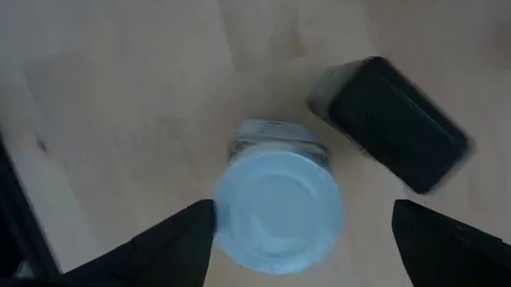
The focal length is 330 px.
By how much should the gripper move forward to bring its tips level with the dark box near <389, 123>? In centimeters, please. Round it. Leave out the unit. 3
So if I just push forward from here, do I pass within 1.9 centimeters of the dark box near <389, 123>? no
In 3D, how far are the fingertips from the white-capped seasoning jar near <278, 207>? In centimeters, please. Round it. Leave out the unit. 1
